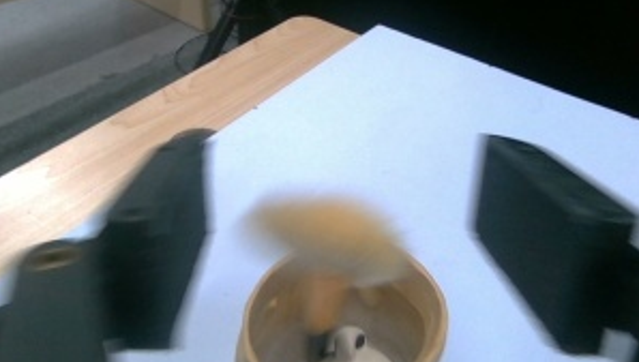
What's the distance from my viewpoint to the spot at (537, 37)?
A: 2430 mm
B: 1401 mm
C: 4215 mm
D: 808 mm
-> D
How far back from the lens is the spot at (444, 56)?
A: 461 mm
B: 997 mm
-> A
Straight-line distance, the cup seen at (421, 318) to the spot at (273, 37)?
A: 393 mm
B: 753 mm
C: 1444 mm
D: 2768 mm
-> A
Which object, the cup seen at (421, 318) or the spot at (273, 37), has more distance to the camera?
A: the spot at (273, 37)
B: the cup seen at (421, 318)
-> A
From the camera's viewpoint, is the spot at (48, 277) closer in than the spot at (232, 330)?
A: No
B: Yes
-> B
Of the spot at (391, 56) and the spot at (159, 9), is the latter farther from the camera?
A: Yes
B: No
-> A
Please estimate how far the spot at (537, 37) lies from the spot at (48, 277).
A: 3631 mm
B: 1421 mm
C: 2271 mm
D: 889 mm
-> D
